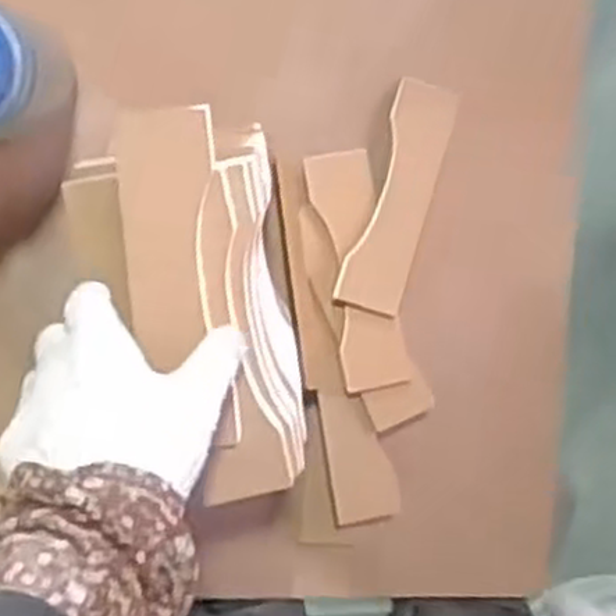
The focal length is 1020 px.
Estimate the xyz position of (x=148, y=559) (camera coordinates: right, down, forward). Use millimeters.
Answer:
(-64, 102, 437)

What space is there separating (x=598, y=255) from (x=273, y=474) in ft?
1.735

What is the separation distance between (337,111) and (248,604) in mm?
423

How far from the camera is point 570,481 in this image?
1037 mm

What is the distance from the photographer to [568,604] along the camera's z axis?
0.572 metres

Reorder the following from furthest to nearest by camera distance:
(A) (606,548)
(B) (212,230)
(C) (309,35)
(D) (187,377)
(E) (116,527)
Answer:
(A) (606,548) > (C) (309,35) > (B) (212,230) > (D) (187,377) > (E) (116,527)

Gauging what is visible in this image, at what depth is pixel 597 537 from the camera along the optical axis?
3.419 ft

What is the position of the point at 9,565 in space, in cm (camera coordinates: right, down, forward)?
(-11.4, 9.8, 41.7)

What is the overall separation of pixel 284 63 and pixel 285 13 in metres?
0.039

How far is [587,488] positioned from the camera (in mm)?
1031

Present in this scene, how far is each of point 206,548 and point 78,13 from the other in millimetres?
438

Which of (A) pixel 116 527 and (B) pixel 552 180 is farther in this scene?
(B) pixel 552 180

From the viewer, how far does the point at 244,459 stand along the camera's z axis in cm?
61.3

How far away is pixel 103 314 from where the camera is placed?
0.531 metres

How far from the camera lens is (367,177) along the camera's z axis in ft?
2.668

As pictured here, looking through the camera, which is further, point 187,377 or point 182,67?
point 182,67

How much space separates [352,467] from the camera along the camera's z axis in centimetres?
84.3

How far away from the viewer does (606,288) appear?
1010 millimetres

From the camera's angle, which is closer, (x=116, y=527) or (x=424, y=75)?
(x=116, y=527)

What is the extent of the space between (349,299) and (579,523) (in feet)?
1.327

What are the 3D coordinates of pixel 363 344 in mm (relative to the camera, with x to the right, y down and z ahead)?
(44, 28, 813)

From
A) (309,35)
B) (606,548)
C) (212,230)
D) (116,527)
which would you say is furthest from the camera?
(606,548)

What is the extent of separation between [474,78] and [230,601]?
476 mm
